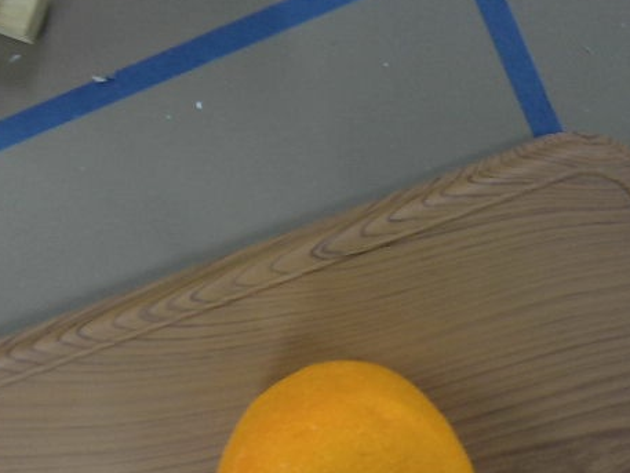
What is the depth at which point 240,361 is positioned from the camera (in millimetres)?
210

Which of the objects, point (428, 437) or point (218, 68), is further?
point (218, 68)

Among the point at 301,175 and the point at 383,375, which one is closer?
the point at 383,375

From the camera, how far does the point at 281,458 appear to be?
0.159 meters

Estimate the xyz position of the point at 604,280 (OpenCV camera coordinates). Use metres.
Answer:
(0.094, 0.014, 0.208)

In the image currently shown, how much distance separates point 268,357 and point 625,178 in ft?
0.427

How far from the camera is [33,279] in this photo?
8.82 inches

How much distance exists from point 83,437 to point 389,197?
0.419ft

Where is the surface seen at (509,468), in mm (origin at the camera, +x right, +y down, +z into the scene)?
(63, 75, 210)

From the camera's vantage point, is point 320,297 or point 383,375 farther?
point 320,297

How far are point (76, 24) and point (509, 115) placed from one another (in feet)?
0.508

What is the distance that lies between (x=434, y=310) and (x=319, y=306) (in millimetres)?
38

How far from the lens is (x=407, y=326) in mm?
209

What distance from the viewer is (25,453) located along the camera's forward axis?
211mm

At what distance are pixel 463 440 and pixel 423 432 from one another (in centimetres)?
5.4

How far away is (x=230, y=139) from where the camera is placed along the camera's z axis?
22.2 centimetres

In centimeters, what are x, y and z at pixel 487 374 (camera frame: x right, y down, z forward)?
(5.6, 4.5, 20.9)

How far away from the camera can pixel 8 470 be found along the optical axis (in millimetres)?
211

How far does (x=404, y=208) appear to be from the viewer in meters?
0.210

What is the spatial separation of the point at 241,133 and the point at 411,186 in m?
0.062

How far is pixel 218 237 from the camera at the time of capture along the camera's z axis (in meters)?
0.223
